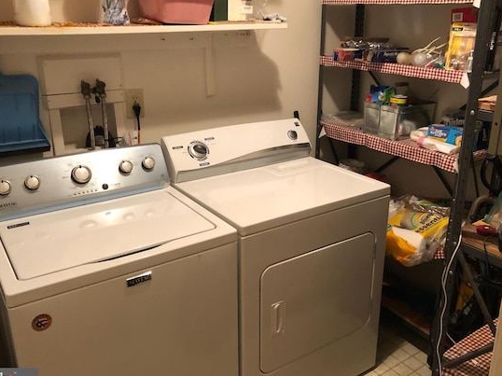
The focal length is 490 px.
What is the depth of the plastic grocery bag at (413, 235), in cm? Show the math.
Opposite edges: (412, 195), (412, 266)
True span ≈ 30.8 cm
Span in pixels = 266 − 195 = 71 px
Depth = focal length × true span / span in pixels = 490 × 30.8 / 71 = 212.6 cm
